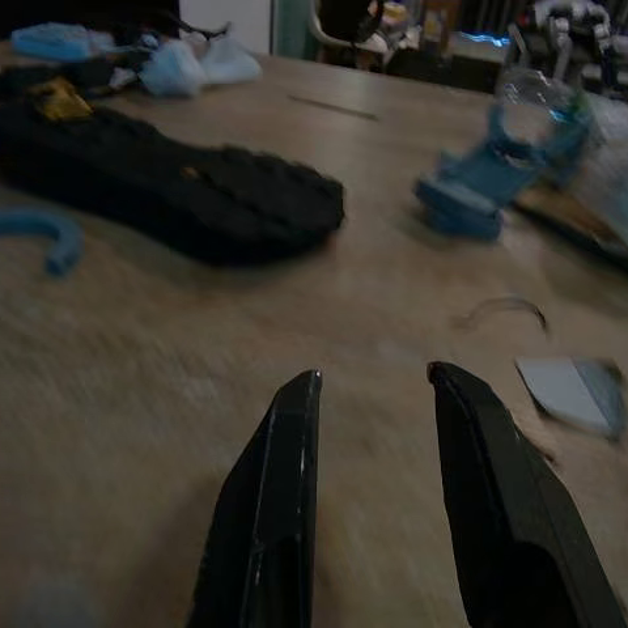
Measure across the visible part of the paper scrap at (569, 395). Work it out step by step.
True span ≈ 3.5 cm
Opposite edges: (531, 393), (623, 400)
Span in pixels = √((623 - 531)² + (400 - 393)²) = 92 px
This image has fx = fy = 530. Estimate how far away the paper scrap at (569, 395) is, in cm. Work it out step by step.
Depth = focal length · true span / span in pixels = 530 · 3.5 / 92 = 20.2 cm
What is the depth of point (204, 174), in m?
0.27
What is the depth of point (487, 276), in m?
0.26
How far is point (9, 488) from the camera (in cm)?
13.8
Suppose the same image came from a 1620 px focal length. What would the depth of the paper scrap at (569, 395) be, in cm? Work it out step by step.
Depth = focal length · true span / span in pixels = 1620 · 3.5 / 92 = 61.6 cm
